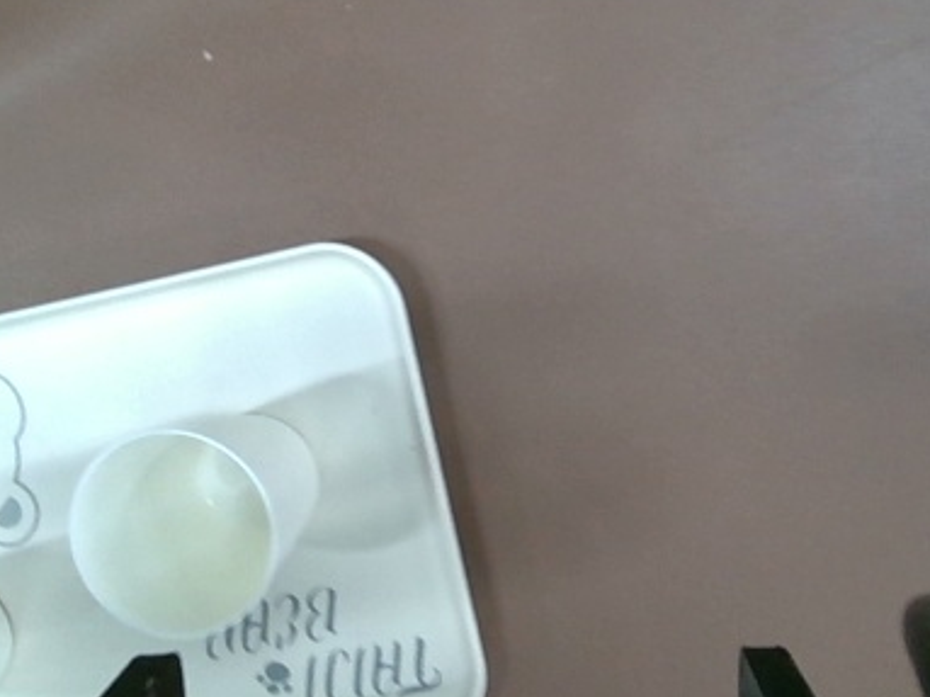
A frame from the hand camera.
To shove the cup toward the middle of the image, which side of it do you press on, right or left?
left

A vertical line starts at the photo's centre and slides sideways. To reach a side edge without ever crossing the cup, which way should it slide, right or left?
right

